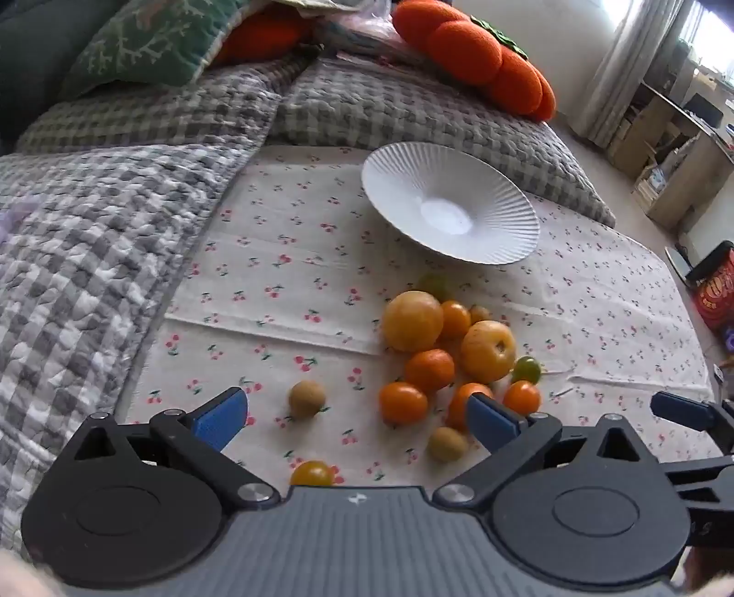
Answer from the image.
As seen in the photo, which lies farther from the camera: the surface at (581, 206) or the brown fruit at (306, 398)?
surface at (581, 206)
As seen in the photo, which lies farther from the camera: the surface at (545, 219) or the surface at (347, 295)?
surface at (545, 219)
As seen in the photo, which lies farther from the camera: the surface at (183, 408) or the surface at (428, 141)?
surface at (428, 141)
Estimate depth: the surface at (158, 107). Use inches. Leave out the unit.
14
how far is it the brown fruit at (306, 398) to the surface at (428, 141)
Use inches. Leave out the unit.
15
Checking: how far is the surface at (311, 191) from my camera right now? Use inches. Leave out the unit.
15
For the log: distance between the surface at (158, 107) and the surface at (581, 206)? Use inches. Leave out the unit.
26
